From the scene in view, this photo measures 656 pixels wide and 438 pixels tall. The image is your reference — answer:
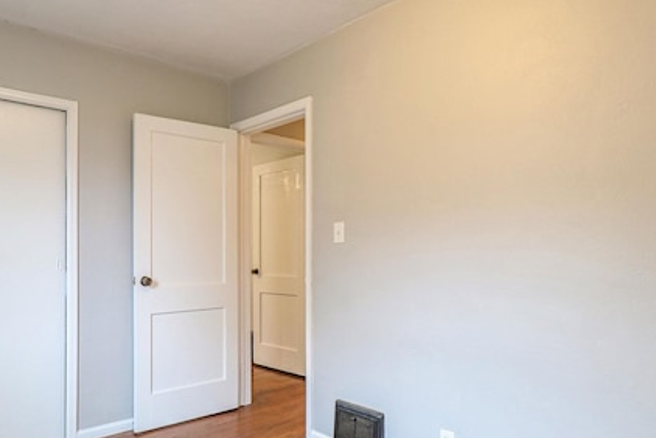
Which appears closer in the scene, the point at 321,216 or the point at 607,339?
the point at 607,339

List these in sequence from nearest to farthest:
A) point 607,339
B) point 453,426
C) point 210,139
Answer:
point 607,339
point 453,426
point 210,139

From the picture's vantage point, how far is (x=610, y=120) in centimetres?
173

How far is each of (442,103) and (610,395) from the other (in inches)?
54.8

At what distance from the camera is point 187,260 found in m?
3.06

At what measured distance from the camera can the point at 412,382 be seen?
223cm

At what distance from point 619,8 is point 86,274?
2907 mm

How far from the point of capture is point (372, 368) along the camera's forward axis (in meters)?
2.41

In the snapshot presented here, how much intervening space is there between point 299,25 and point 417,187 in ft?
3.84

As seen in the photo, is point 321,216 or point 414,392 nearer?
point 414,392

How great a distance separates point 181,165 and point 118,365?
1376 mm

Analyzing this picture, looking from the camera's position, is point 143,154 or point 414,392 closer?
point 414,392

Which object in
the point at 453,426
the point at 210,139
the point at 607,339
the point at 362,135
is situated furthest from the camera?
the point at 210,139

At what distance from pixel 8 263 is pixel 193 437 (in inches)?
58.6

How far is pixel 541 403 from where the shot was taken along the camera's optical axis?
1813 mm

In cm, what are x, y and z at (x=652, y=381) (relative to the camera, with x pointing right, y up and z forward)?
(110, -56, 157)

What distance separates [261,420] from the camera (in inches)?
119

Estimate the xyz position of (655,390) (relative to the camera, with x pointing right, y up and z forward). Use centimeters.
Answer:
(111, -59, 157)

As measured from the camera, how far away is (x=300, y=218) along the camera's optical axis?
14.1 feet

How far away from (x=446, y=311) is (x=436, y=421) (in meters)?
0.53

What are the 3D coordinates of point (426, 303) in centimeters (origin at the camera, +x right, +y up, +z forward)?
(47, -41, 220)

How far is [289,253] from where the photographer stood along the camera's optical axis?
14.3ft

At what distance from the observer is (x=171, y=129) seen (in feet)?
10.0
